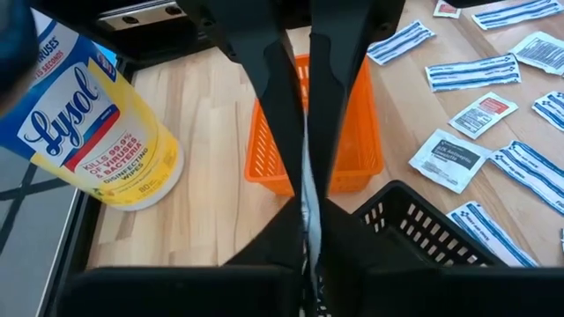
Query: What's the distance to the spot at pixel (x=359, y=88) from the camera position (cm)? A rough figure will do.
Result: 30 cm
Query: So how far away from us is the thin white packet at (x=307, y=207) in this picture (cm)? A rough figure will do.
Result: 9 cm
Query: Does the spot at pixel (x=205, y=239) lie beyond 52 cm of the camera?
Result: nope
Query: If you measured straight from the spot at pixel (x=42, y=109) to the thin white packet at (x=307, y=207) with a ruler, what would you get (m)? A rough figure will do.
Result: 0.21 m
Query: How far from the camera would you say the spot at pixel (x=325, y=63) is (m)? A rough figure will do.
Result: 0.09 m
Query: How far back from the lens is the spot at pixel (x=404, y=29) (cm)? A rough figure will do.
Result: 38 cm
